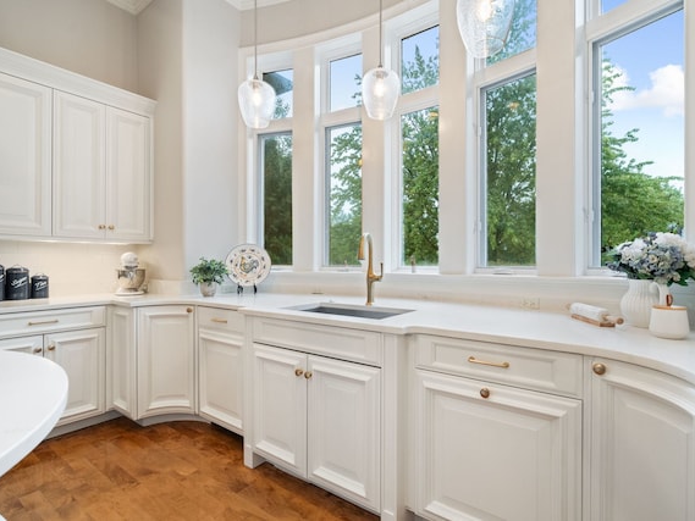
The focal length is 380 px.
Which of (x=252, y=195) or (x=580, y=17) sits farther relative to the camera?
(x=252, y=195)

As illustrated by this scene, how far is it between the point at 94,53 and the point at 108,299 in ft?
6.54

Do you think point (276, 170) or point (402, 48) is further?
point (276, 170)

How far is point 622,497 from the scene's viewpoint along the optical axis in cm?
112

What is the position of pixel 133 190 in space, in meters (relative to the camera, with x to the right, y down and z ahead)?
(-1.66, -0.54, 3.05)

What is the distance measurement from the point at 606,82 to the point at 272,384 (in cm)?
233

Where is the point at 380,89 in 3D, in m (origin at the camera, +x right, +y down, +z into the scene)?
(0.17, -0.88, 1.96)

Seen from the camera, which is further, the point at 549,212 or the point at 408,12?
the point at 408,12

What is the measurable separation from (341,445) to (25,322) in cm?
204

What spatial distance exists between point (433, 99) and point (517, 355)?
1896mm

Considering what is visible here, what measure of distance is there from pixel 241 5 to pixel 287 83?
75 centimetres

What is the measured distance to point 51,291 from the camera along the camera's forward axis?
2.89 meters

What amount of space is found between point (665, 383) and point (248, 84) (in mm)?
2280

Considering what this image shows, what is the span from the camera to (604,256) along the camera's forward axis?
191cm

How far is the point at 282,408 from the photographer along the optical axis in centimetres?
196

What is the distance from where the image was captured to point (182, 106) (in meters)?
2.95

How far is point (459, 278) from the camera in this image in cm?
231

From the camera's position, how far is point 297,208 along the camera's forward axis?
3.14m

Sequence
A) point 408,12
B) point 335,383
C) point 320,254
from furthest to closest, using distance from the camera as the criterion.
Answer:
1. point 320,254
2. point 408,12
3. point 335,383

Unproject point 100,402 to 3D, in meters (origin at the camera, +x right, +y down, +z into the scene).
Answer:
(-1.66, 0.96, 2.66)

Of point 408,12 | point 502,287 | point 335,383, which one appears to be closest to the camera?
point 335,383

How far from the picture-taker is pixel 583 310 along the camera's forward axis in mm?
1595

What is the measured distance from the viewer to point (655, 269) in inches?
51.3
